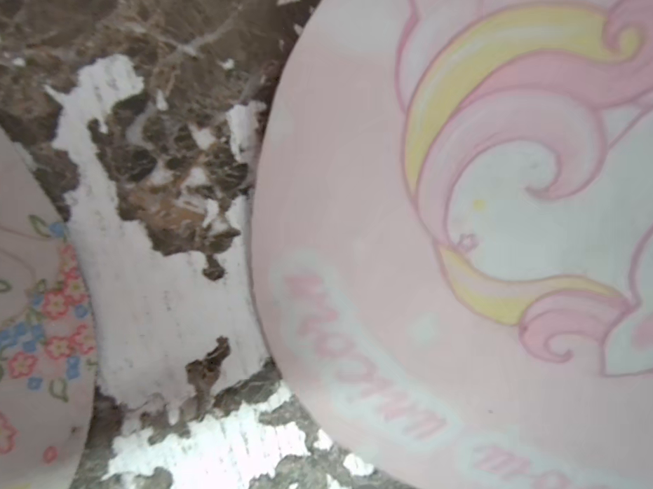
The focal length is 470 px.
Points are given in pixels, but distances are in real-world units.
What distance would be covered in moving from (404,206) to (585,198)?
0.043m

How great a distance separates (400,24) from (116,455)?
0.132 m

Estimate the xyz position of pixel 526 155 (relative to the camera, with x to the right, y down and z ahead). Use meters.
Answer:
(0.048, -0.019, 0.120)

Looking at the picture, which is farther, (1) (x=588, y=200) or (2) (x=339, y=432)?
(2) (x=339, y=432)

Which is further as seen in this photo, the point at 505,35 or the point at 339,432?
the point at 339,432

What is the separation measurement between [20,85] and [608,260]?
15.2 centimetres

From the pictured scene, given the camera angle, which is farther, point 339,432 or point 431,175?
point 339,432

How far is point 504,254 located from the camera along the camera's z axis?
0.125m

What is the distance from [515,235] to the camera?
0.406 ft

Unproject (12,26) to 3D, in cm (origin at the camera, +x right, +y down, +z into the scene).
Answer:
(-7.8, -5.0, 12.1)

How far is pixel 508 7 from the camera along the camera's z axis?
0.116 m

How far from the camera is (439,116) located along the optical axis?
123 mm

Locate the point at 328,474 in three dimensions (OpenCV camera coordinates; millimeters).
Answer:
(0, 73, 152)

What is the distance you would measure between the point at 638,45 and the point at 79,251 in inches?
5.53

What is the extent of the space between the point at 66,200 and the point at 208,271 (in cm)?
4.1

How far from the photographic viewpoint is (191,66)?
0.136m

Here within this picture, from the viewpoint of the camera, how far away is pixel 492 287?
0.419ft

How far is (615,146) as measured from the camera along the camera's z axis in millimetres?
114

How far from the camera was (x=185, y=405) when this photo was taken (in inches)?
5.34

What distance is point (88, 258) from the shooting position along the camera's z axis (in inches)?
4.98

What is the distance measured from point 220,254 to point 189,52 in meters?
0.053
